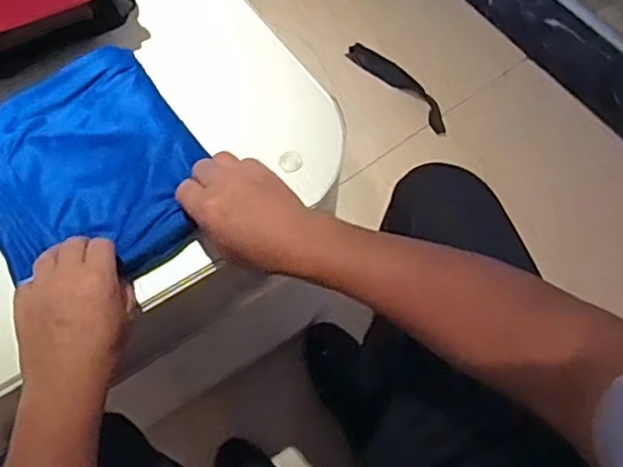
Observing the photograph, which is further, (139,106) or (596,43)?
(596,43)

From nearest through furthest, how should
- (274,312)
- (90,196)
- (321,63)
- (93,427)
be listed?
(93,427) < (90,196) < (274,312) < (321,63)

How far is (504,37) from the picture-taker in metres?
1.399

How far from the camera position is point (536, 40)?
55.44 inches

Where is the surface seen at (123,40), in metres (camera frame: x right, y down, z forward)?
(-0.225, -0.231, 0.714)

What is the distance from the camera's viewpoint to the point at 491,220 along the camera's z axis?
706 mm

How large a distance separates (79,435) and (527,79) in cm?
120.4

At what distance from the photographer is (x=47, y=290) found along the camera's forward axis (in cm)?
53.0

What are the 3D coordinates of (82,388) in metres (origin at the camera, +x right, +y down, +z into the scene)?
(-0.167, 0.108, 0.488)

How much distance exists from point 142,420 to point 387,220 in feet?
1.858

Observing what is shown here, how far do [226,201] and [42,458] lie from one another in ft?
0.730

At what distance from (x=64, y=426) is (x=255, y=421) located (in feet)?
2.189

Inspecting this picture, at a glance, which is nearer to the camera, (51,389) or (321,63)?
(51,389)

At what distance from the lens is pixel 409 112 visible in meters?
1.330

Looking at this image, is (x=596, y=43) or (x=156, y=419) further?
(x=596, y=43)

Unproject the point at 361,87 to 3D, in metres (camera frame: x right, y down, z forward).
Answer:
(0.111, -0.325, 1.330)

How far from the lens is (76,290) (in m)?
0.524

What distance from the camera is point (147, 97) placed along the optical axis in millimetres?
656

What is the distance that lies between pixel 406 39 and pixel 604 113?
18.40 inches

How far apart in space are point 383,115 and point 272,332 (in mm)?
523

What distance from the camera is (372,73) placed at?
1380mm

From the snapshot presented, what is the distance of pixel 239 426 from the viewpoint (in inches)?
43.61

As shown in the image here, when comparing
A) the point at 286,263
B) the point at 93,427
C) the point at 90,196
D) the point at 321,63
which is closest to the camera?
the point at 93,427
